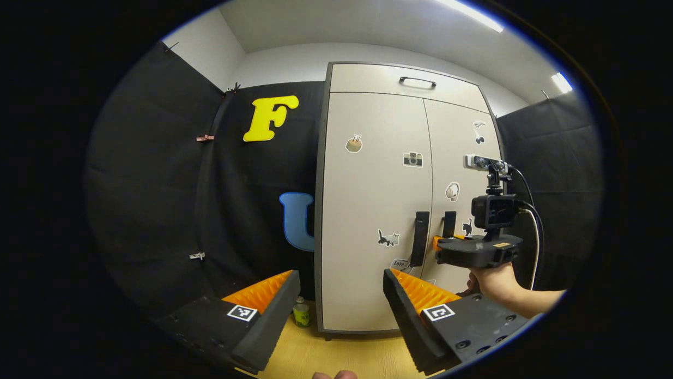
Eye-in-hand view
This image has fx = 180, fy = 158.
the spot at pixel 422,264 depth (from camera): 37 centimeters
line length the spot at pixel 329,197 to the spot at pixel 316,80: 92 centimeters
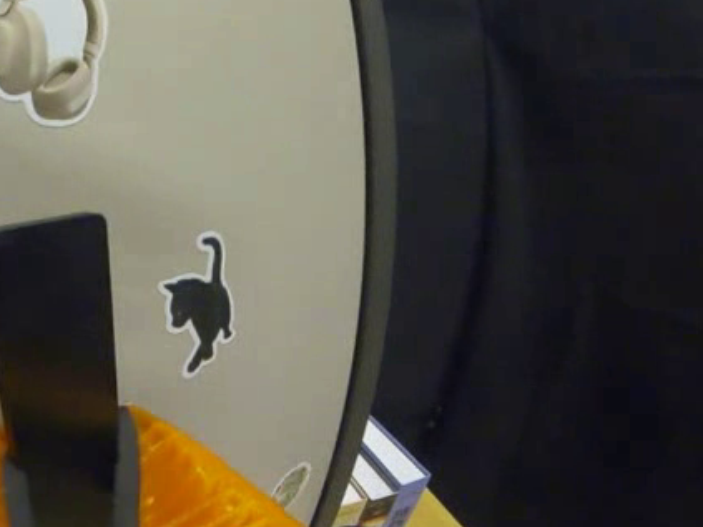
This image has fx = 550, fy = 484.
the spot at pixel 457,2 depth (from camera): 82 centimeters
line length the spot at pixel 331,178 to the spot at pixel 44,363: 15 centimeters
